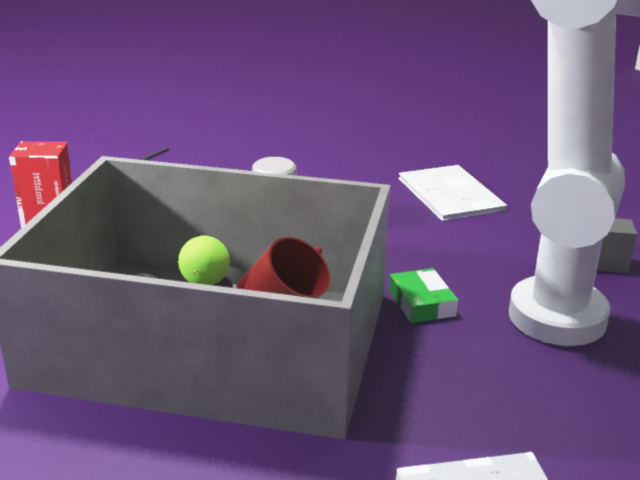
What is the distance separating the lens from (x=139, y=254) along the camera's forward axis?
1.23 metres

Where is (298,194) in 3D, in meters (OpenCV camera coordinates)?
(-0.028, -0.060, 1.127)

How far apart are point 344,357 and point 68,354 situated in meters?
0.32

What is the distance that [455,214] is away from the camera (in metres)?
1.40

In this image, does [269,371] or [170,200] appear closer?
[269,371]

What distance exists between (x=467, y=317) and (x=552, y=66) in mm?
353

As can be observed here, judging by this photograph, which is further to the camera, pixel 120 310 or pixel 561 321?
pixel 561 321

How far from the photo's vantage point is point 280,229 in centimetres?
115.8

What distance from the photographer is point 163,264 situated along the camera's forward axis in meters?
1.23

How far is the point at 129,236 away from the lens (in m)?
1.21

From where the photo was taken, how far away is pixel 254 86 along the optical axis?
77.79 inches

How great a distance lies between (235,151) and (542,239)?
2.398ft

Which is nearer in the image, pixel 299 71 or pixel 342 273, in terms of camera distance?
pixel 342 273

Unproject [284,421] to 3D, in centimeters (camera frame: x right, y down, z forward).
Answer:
(-3.9, 19.9, 93.3)

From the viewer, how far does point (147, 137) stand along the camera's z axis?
5.541 ft

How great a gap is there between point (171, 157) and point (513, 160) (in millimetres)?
647

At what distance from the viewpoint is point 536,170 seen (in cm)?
157.5
